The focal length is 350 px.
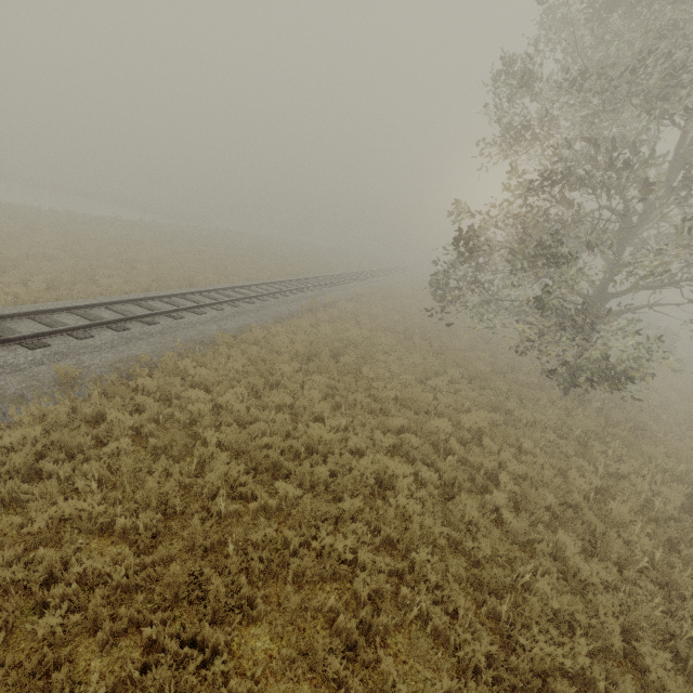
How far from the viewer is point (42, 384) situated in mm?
7422

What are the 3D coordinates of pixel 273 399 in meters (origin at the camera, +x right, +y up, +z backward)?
(-1.91, -1.37, -9.05)

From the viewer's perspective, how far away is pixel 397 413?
9.99 metres

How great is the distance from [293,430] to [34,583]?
17.0 feet

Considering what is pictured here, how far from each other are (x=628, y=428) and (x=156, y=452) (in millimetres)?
14951

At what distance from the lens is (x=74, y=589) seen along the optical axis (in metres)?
4.19

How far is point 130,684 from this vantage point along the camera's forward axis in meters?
3.73

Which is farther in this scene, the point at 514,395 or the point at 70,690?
the point at 514,395

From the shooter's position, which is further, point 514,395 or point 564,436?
point 514,395

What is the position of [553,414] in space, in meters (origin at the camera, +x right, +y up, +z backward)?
(7.14, -2.33, -11.93)

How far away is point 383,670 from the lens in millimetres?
4148

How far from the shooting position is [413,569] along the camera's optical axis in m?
5.55

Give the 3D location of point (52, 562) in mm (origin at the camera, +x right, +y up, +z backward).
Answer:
(-3788, -2784, -4465)

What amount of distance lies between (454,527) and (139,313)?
1161 centimetres

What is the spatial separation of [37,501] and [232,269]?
2114cm

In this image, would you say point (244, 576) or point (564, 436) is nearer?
point (244, 576)

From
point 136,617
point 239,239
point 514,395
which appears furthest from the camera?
point 239,239

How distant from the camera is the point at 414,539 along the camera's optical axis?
232 inches

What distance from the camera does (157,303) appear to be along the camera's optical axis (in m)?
13.3

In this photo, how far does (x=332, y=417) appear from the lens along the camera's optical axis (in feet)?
30.2

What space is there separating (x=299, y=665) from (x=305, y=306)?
49.3 feet

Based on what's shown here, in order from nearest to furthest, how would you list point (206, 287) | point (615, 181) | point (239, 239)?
point (615, 181) → point (206, 287) → point (239, 239)
